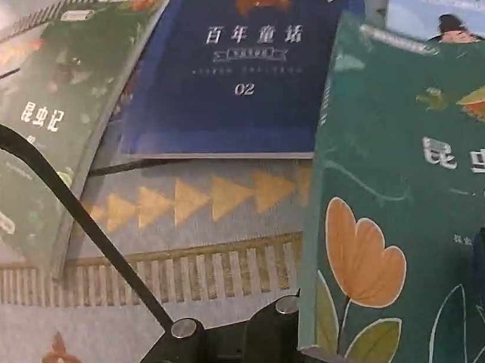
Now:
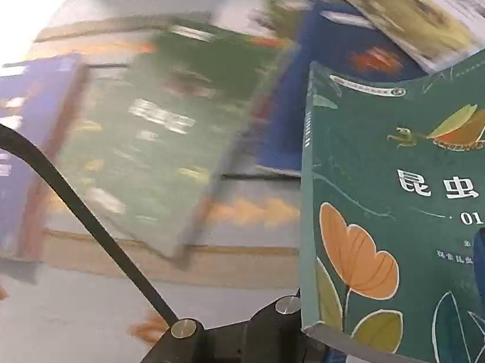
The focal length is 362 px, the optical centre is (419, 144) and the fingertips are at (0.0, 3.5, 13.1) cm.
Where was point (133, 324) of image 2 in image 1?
[44, 354]
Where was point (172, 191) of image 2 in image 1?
[48, 201]
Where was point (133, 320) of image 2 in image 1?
[43, 349]
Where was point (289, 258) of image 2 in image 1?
[164, 264]
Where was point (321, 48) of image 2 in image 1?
out of view
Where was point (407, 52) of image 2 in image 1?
out of view
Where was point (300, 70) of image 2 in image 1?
[168, 28]
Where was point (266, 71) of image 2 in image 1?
[135, 38]
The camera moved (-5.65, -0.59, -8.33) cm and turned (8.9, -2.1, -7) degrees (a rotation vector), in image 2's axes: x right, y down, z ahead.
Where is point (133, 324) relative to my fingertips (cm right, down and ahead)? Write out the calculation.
Same point in image 1: (44, 354)
Lens distortion: too large to triangulate
Depth by eye ≈ 16.7 cm
Right of the camera ≈ -19.8 cm
Down from the camera ≈ 12.5 cm
From the fingertips = (right, down, depth) − fingertips = (-19.8, 12.5, 16.7) − (0.0, 3.5, 13.1) = (-19.8, 9.0, 3.6) cm
If I closed now, would that point be between the fingertips? no
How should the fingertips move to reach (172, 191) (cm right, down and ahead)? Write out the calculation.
Same point in image 1: (48, 201)
Lens distortion: too large to triangulate
Depth by eye ≈ 22.9 cm
Right of the camera ≈ -19.0 cm
Down from the camera ≈ 3.6 cm
From the fingertips = (right, down, depth) − fingertips = (-19.0, 3.6, 22.9) − (0.0, 3.5, 13.1) = (-19.0, 0.1, 9.8) cm
If I closed now, would that point be between the fingertips? no
